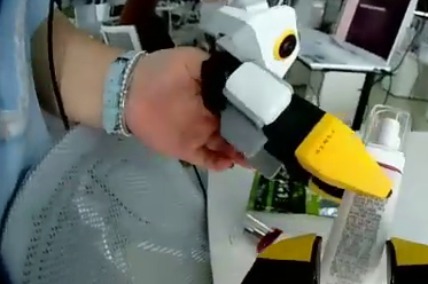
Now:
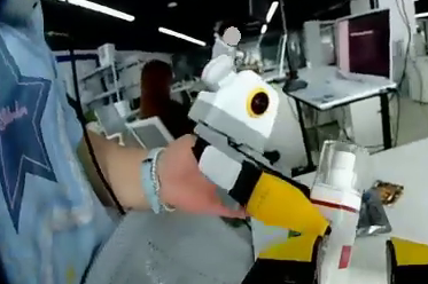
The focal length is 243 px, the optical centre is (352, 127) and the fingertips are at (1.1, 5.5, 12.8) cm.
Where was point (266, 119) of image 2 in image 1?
[285, 64]
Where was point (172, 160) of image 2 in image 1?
[153, 71]
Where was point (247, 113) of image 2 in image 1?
[272, 51]
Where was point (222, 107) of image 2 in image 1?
[255, 30]
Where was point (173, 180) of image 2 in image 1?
[144, 96]
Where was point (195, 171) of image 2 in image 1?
[180, 93]
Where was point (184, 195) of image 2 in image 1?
[149, 120]
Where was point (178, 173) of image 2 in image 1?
[154, 89]
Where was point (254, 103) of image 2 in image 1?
[283, 44]
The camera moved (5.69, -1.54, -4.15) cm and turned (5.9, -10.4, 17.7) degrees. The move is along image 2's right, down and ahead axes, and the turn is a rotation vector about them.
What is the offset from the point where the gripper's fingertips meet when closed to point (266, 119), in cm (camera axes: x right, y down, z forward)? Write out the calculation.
Match in image 1: (285, 64)
Lens distortion: small
With the camera's turn undone = (285, 64) rotated by (-5.9, 10.4, -17.7) degrees = (320, 107)
Parallax in x = 320 − 266 = 54 px
Pixels from centre = 320 − 352 = -32 px
Depth = (focal length × move right − pixels from centre × move ahead) ÷ parallax = (243 × 5.69 − (-32) × (-4.15)) ÷ 54 = (1382.67 − 132.8) ÷ 54 = 1249.87 ÷ 54 = 23.1 cm
Right of the camera ≈ -8.6 cm
Down from the camera ≈ -0.8 cm
Offset = (right, down, depth) − fingertips = (-8.6, -0.8, 23.1) − (1.1, 5.5, 12.8) = (-9.7, -6.3, 10.3) cm
Between the fingers? no
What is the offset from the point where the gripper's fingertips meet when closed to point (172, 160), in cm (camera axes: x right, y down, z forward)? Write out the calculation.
Match in image 1: (153, 71)
Lens distortion: too large to triangulate
Estimated depth ≈ 17.2 cm
Right of the camera ≈ -16.1 cm
Down from the camera ≈ 3.0 cm
Offset = (right, down, depth) − fingertips = (-16.1, 3.0, 17.2) − (1.1, 5.5, 12.8) = (-17.2, -2.5, 4.4) cm
Between the fingers? no
